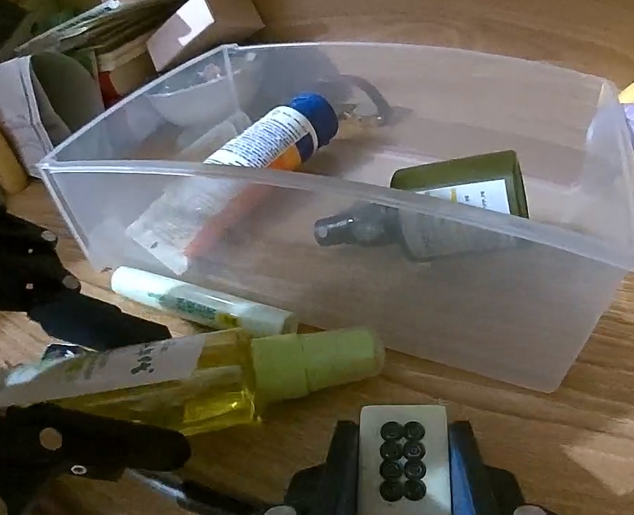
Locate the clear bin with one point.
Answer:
(586, 312)

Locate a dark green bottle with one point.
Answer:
(463, 195)

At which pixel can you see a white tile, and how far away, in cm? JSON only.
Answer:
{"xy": [402, 466], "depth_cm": 9.8}

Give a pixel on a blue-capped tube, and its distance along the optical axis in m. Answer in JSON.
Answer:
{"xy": [267, 147], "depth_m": 0.235}

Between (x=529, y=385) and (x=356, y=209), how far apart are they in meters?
0.089

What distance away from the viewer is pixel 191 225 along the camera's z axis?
16.2 centimetres

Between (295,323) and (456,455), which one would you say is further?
(295,323)

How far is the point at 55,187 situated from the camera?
0.192 m

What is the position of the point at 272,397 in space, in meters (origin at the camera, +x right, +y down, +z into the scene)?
(-0.016, 0.046, 0.138)

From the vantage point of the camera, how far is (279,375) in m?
0.138

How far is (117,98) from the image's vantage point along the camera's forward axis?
333 millimetres

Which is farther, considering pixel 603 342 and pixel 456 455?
pixel 603 342

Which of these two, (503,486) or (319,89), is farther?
(319,89)

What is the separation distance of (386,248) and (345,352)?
0.043 metres

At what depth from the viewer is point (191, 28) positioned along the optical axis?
0.294 meters

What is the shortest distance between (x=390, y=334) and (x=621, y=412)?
0.094 meters

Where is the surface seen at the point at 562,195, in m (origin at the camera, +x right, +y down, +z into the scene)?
(0.140, -0.041, 0.220)

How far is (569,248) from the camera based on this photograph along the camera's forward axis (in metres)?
0.089

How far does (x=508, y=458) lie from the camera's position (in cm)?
11.9

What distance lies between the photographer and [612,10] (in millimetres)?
213

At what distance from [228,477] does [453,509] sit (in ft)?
0.264
